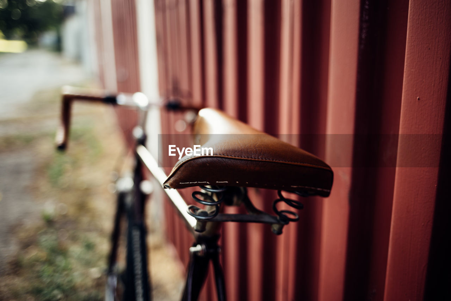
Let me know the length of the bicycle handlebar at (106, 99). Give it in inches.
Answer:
13.7 inches
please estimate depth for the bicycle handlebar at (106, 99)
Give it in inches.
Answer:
41.7 inches
